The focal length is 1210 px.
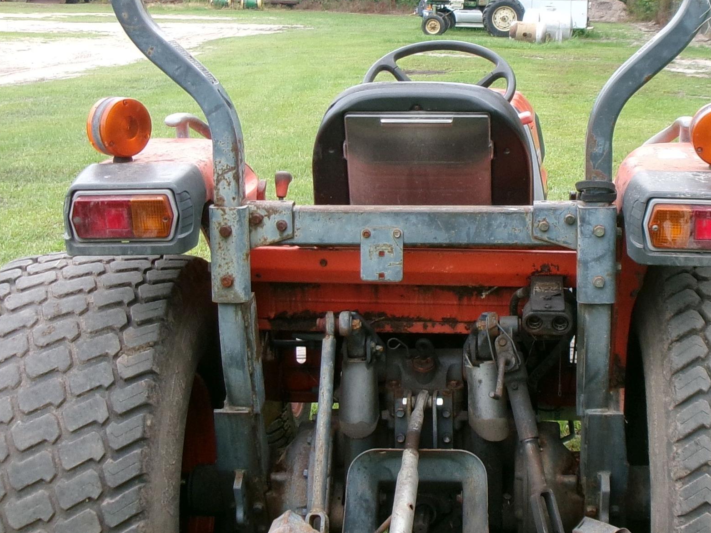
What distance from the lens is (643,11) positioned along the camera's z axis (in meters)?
50.3

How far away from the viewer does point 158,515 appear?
100 inches

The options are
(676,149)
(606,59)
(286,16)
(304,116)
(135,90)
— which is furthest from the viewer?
(286,16)

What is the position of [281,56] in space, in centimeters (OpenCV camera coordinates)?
(-143, -411, 2366)

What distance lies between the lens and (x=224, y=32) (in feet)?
114

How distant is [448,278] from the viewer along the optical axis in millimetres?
2703

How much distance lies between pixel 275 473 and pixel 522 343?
0.67m

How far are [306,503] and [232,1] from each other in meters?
56.7

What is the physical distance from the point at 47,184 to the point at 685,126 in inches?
289

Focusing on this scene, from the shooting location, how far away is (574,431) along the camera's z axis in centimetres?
415

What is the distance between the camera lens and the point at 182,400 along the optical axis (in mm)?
2682

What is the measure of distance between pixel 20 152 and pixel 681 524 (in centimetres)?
1011

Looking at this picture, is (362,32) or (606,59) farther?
(362,32)

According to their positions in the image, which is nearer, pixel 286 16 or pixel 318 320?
pixel 318 320

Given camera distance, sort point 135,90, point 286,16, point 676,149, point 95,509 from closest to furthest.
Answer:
point 95,509
point 676,149
point 135,90
point 286,16

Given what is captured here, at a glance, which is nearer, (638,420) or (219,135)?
(219,135)

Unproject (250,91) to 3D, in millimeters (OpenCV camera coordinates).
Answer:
(-1415, -2387, 16551)

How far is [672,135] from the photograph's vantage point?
358 cm

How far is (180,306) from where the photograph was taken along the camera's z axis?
2773 millimetres

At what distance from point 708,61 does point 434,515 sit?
25.9 meters

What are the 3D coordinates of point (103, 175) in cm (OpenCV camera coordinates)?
(-53, -19, 261)

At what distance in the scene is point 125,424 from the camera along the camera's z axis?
254 cm

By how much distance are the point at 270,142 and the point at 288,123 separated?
1.68 metres
